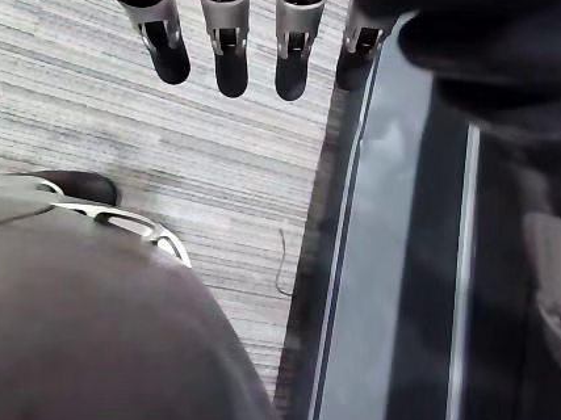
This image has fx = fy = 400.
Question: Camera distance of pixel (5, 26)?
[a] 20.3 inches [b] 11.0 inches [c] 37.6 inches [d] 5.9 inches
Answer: a

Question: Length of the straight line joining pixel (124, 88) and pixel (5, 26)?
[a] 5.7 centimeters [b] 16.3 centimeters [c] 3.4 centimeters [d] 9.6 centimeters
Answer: b

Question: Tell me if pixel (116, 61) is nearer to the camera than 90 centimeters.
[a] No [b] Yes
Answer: b

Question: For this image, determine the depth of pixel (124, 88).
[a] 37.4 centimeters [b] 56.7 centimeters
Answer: b

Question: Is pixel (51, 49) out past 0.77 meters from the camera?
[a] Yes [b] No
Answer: b

